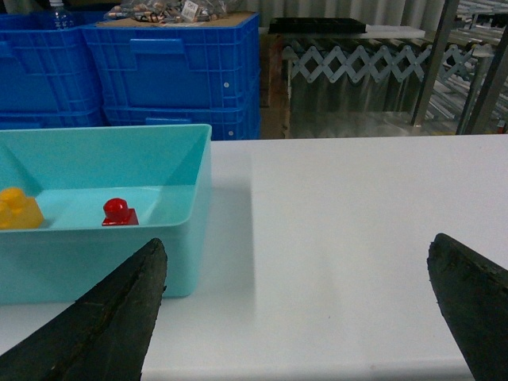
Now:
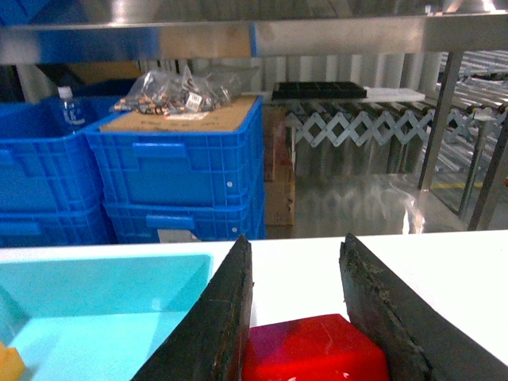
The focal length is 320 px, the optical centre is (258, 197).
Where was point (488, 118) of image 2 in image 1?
[487, 55]
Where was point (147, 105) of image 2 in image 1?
[142, 13]
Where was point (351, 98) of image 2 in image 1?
[349, 33]
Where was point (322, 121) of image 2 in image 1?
[319, 56]
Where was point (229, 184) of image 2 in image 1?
[226, 85]
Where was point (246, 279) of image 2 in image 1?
on the gripper
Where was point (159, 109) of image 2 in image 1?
[155, 17]
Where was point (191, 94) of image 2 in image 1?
[187, 1]
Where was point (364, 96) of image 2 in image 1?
[363, 31]
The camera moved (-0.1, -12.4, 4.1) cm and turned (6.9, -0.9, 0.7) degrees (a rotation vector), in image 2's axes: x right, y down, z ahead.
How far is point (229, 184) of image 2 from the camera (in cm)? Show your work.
Match in image 1: (226, 85)
Lens distortion: small
Corrected for the turn = (226, 85) rotated by (-6.9, 0.9, -0.7) degrees = (231, 127)
Shift in y = 127 - 184 = -57 px
Pixels from centre = 127 - 197 = -70 px
Depth = (focal length · move down - pixels from centre · move ahead) / shift = (320 · (-12.4) - (-70) · 4.1) / (-57) = (-3968 - (-287)) / (-57) = -3681 / (-57) = 64.6 cm
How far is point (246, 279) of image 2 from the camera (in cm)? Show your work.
Match in image 1: it moves with the camera, so can't triangulate
Depth by eye ≈ 8.2 cm
